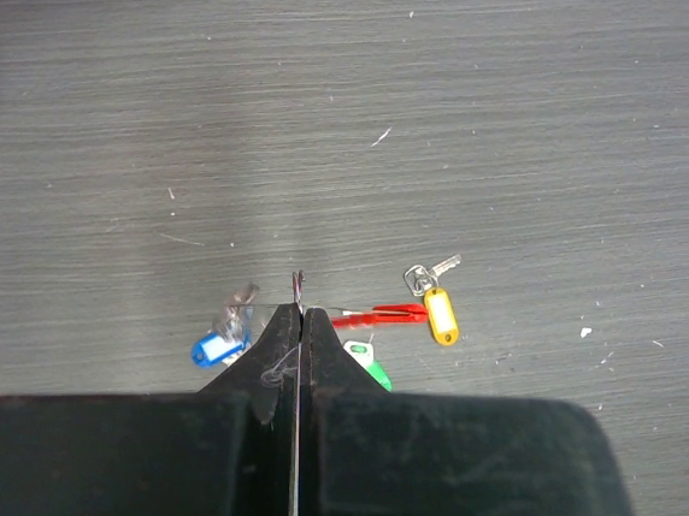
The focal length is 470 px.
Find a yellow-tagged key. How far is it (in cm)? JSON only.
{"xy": [439, 306], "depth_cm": 38.8}
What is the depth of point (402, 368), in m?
0.385
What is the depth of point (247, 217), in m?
0.395
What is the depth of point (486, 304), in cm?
39.6
